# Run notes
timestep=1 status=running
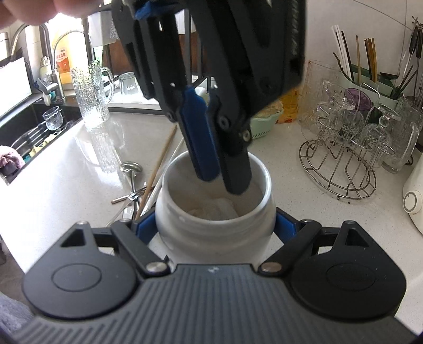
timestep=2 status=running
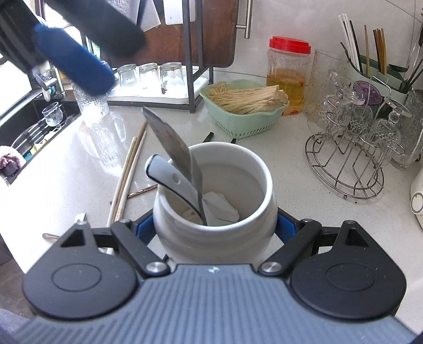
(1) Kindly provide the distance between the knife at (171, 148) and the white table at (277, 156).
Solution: The 3D distance between the knife at (171, 148) and the white table at (277, 156) comes to 25.6 cm.
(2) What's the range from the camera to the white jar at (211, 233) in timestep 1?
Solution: In camera coordinates, the white jar at (211, 233) in timestep 1 has a depth of 8.5 cm.
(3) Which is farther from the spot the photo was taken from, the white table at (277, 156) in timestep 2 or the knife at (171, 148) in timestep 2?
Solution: Comparing the knife at (171, 148) in timestep 2 and the white table at (277, 156) in timestep 2, the more distant object is the white table.
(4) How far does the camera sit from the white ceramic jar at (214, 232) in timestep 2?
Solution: From where the picture was taken, the white ceramic jar at (214, 232) in timestep 2 is about 7.9 cm away.
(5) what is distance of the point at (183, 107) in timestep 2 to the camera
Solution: The estimated depth of the point at (183, 107) in timestep 2 from the camera is 42.1 cm.
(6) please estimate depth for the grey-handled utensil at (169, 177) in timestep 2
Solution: The distance between the lens and the grey-handled utensil at (169, 177) in timestep 2 is 8.8 cm.
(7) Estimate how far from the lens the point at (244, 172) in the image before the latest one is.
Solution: The camera sees the point at (244, 172) in the image before the latest one at a depth of 10.2 cm.
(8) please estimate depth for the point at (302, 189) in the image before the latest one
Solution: The range from the camera to the point at (302, 189) in the image before the latest one is 28.2 cm.
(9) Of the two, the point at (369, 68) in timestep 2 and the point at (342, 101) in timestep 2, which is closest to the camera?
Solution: Comparing the point at (369, 68) in timestep 2 and the point at (342, 101) in timestep 2, the smaller distance from the camera belongs to the point at (342, 101) in timestep 2.
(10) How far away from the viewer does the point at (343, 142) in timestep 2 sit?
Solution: The camera is separated from the point at (343, 142) in timestep 2 by 33.7 cm.
